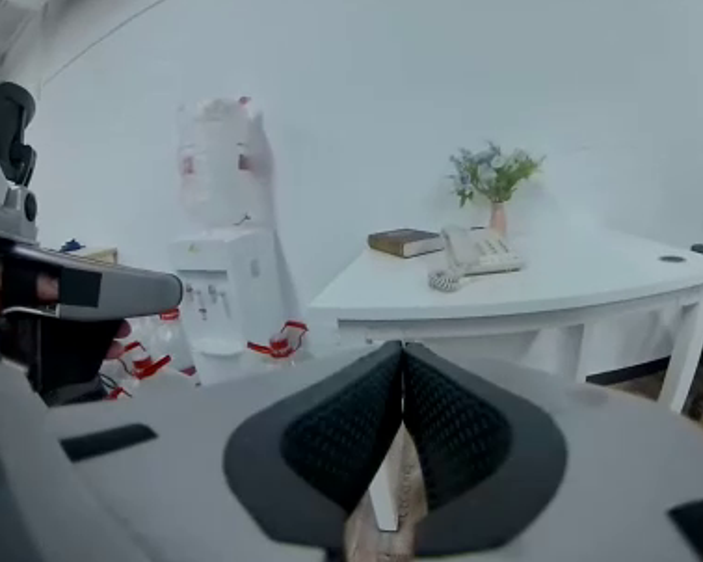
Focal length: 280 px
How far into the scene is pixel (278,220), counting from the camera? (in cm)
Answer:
114.3
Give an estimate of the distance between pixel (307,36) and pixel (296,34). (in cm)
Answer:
5.5
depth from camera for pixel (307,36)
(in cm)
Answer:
87.2
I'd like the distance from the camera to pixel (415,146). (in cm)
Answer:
91.2
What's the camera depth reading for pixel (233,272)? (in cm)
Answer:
92.6
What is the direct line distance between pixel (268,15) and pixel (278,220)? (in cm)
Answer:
91.1
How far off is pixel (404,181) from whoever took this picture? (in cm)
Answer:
96.4
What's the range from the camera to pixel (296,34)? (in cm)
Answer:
87.9
